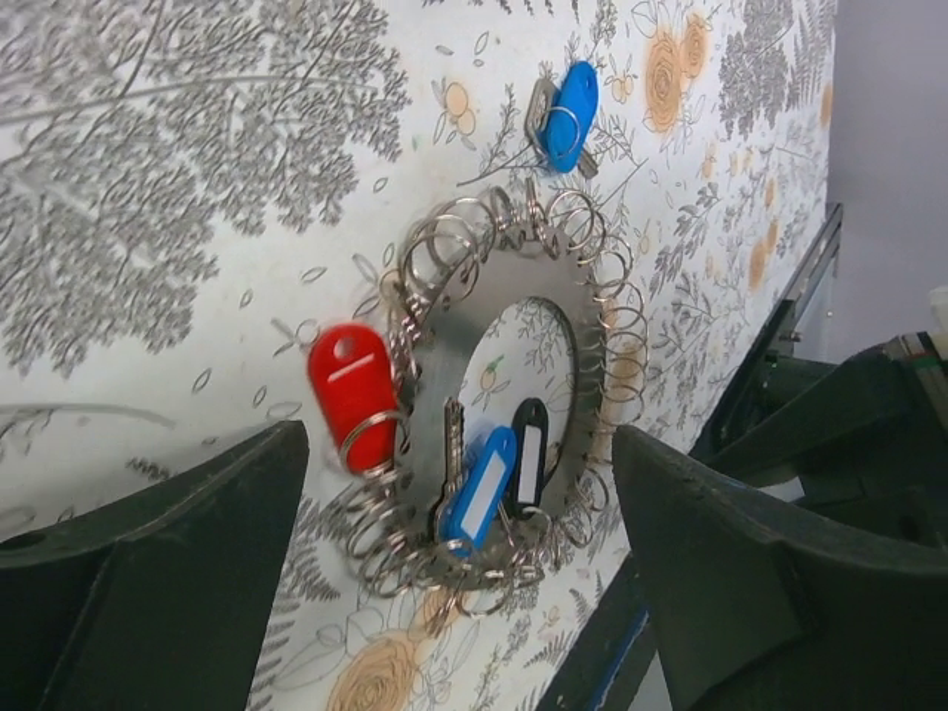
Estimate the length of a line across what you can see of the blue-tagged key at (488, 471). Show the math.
Physical size ≈ 4.3 cm
Edge pixels: (461, 538), (507, 427)
Size in pixels = sqrt((507 - 461)^2 + (538 - 427)^2) = 120 px
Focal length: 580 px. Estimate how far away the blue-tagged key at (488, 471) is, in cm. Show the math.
Distance = focal length * physical size / size in pixels = 580 * 4.3 / 120 = 20.8 cm
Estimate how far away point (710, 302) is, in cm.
38.0
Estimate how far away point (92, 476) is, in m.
0.117
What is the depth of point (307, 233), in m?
0.146
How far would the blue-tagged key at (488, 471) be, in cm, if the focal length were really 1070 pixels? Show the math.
Distance = focal length * physical size / size in pixels = 1070 * 4.3 / 120 = 38.3 cm
